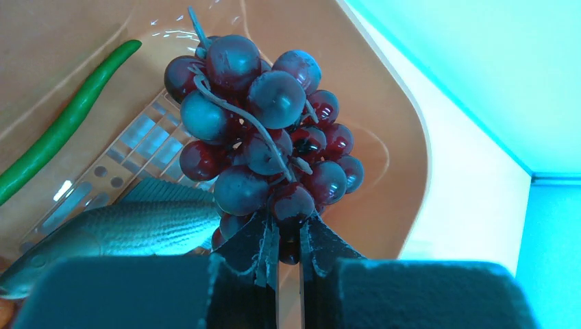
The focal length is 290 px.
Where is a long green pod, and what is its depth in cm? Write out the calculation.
Pixel: (62, 130)
Edges: (60, 114), (76, 129)
Span in pixels = sqrt((76 - 60)^2 + (129 - 114)^2) = 22 px
Actual span: about 1.6 cm
Depth = focal length * actual span / span in pixels = 290 * 1.6 / 22 = 21.1 cm
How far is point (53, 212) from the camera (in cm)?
23.9
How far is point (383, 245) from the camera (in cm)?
24.5
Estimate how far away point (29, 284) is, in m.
0.197
